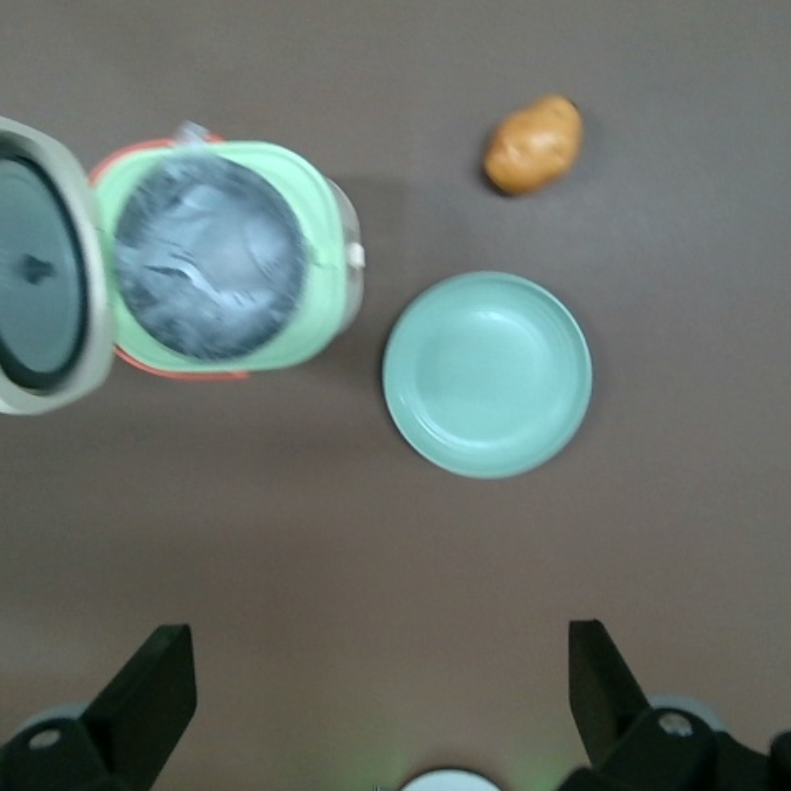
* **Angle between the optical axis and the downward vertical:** 13 deg
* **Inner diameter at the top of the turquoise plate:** 187 mm
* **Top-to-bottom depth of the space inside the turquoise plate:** 17 mm
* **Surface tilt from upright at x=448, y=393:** 89 deg
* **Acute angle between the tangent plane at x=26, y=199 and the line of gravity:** 4 deg
